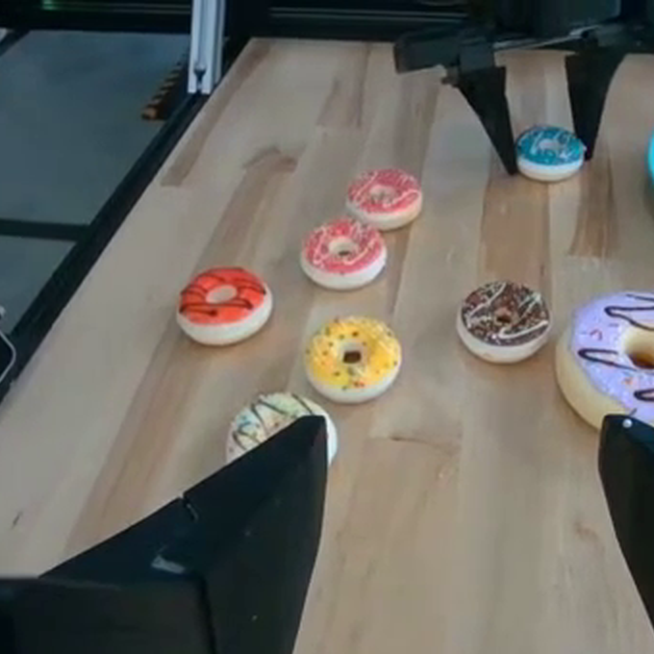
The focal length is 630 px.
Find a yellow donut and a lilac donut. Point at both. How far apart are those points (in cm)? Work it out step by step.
Yellow donut: at (354, 345), depth ~ 31.4 cm
Lilac donut: at (645, 366), depth ~ 30.6 cm
Offset in the image plane ~ 14.3 cm
Depth offset = 31.4 - 30.6 = 0.8 cm
Distance = sqrt(offset in the image plane**2 + depth offset**2) = sqrt(14.3**2 + 0.8**2) = 14.3 cm
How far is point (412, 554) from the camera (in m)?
0.258
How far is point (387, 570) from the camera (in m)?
0.254
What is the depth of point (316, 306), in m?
0.353
